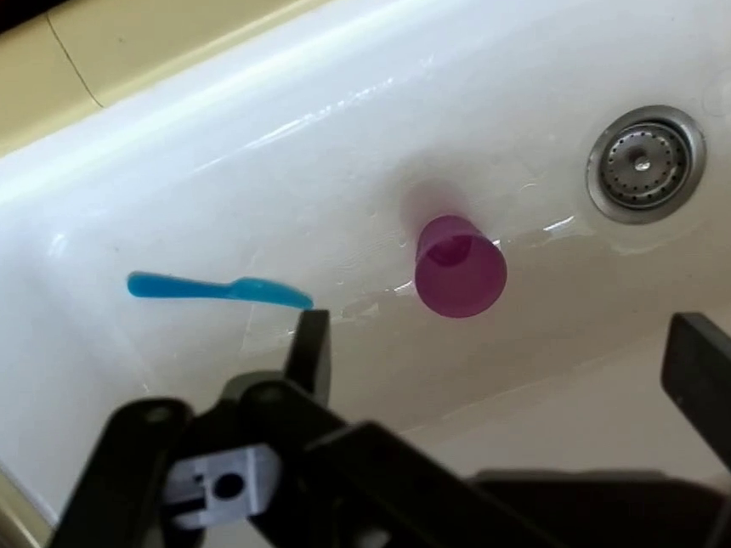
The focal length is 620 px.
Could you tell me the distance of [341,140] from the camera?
21.55 inches

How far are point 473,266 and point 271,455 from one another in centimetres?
47.7

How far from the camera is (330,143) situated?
1.797ft

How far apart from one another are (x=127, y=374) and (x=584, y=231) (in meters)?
0.468

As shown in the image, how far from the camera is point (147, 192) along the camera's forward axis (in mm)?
558

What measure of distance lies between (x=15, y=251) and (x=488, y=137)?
424mm

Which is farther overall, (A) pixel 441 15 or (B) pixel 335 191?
(B) pixel 335 191

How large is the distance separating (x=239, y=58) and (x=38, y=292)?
0.326 metres

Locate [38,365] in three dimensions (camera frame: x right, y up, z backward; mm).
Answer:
(-277, -78, -536)

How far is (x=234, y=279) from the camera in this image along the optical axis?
23.54 inches

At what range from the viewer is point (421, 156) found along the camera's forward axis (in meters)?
0.558

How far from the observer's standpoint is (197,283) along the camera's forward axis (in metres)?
0.596

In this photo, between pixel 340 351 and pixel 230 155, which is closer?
pixel 230 155

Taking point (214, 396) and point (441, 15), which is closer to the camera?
point (441, 15)

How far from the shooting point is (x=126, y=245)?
1.896ft

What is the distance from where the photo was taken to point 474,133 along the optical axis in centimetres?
55.2

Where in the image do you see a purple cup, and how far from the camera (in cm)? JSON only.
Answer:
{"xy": [461, 272], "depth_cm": 57.7}

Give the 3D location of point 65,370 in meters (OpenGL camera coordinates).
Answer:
(-0.266, -0.085, -0.559)

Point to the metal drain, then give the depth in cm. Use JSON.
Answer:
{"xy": [642, 164], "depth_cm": 58.0}

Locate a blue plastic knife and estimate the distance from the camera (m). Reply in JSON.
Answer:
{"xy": [218, 287], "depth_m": 0.598}
